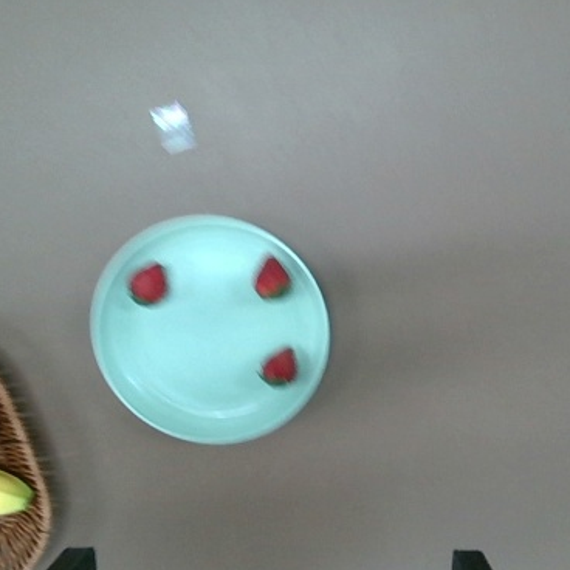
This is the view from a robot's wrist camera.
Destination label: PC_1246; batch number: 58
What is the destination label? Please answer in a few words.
PC_1246

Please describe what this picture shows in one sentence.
The picture shows three red strawberries on a light turquoise plate on a grey-brown surface, with a small shiny scrap above the plate and part of a wicker basket holding something yellow at the left edge.

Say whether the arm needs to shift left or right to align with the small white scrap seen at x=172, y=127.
Left

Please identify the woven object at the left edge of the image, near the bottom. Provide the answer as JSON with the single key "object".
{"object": "basket"}

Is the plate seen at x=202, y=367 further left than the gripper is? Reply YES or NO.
YES

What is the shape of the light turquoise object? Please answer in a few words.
Round

